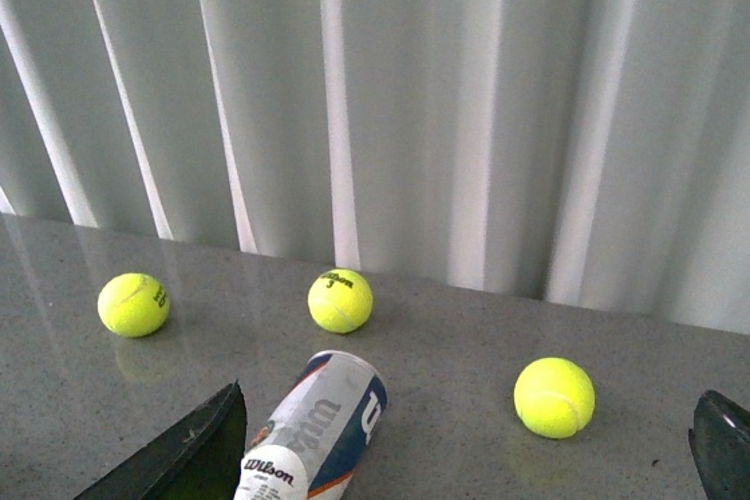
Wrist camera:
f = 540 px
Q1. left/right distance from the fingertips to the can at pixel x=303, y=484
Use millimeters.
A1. left by 81 mm

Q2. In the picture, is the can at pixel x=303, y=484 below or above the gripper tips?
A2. below

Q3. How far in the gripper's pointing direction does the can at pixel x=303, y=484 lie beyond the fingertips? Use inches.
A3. approx. 6.0 in

